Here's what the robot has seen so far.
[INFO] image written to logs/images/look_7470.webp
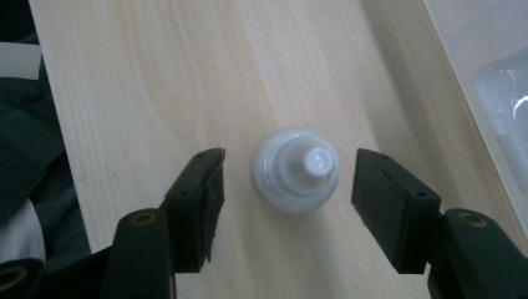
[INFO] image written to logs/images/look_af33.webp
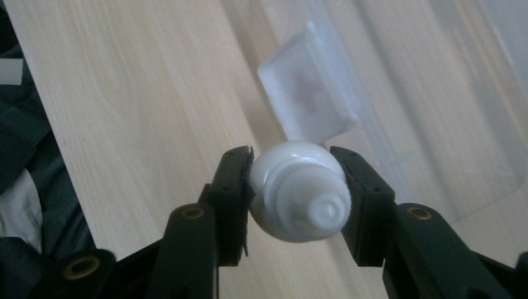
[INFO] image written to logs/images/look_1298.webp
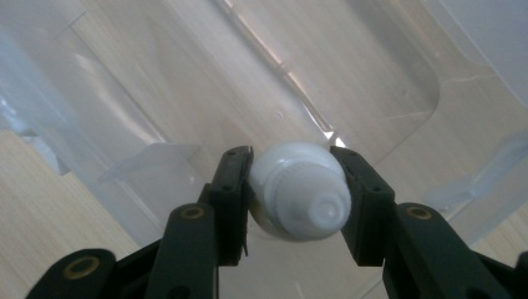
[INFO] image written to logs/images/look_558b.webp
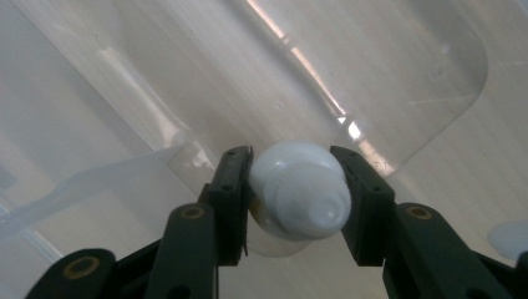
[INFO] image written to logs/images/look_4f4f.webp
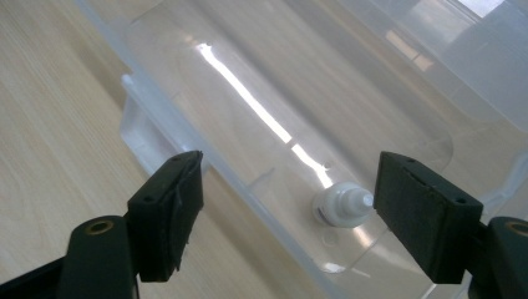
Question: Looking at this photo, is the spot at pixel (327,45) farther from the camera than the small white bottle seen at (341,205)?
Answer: Yep

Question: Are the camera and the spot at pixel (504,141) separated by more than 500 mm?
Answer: Nope

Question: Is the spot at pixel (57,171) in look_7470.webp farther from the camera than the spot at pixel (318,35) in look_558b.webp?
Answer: Yep

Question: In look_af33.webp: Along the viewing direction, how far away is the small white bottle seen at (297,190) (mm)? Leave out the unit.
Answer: 72

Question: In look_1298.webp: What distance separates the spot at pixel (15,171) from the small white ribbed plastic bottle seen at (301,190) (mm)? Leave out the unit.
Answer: 217

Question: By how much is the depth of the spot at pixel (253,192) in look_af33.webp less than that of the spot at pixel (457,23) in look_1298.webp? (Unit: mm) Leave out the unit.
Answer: 109

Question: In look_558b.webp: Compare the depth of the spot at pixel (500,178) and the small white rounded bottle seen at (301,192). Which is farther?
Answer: spot at pixel (500,178)

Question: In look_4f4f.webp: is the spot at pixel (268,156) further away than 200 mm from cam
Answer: Yep

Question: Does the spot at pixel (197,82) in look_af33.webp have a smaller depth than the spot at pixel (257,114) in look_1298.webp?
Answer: Nope

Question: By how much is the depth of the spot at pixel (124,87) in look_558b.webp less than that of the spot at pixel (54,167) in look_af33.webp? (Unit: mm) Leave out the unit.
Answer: 142

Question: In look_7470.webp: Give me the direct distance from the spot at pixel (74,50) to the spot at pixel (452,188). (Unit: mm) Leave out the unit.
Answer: 216

